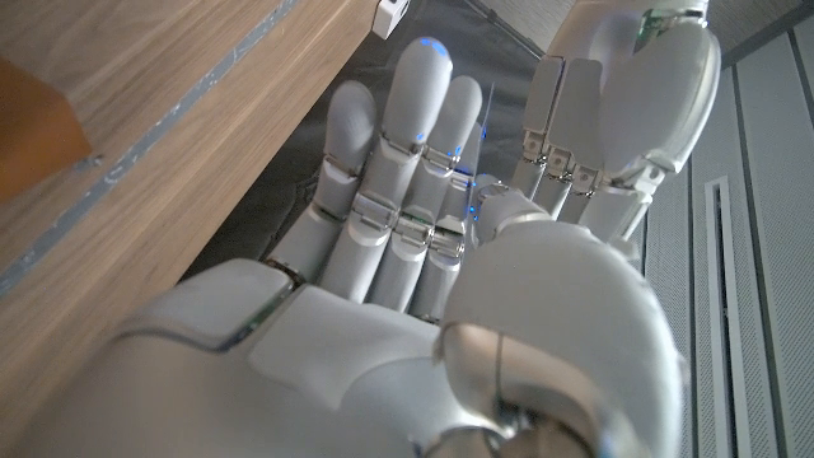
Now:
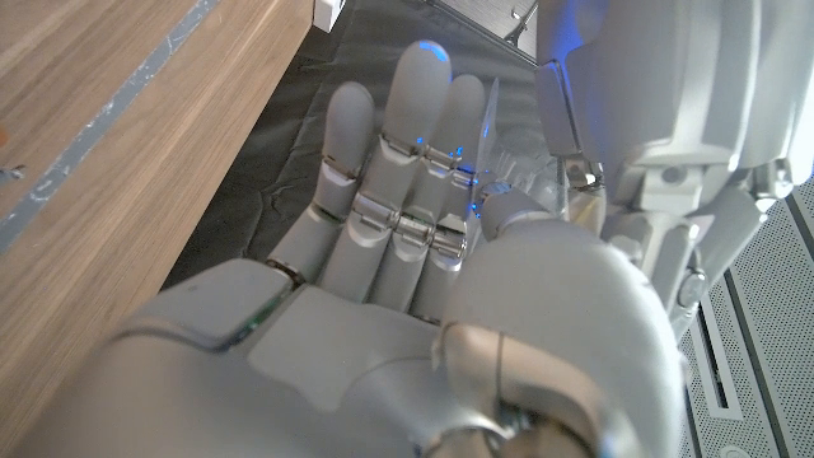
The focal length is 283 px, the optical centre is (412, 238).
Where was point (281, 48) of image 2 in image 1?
[337, 53]
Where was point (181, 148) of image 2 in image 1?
[231, 141]
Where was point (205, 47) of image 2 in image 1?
[266, 55]
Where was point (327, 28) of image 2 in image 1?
[384, 35]
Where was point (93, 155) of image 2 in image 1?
[157, 147]
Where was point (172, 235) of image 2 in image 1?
[212, 214]
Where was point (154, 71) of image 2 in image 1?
[218, 78]
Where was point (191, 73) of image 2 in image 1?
[250, 77]
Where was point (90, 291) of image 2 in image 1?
[139, 256]
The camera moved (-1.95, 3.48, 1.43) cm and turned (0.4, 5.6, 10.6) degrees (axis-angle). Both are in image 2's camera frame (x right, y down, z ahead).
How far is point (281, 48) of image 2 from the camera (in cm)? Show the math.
Same point in image 1: (337, 53)
Lens distortion: small, but non-square pixels can throw off triangulation
Depth ~ 60.7 cm
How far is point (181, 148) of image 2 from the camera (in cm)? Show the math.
Same point in image 1: (231, 141)
Lens distortion: small
Without the rotation = (231, 141) rotated by (-0.4, -5.6, -10.6) degrees = (174, 176)
Disparity in y = 176 - 148 = 28 px
Pixels from centre = 176 - 238 = -62 px
Depth = (focal length * move down - pixels from centre * move ahead) / disparity = (283 * 3.48 - (-62) * 1.43) / 28 = (984.84 - (-88.66)) / 28 = 1073.5 / 28 = 38.3 cm
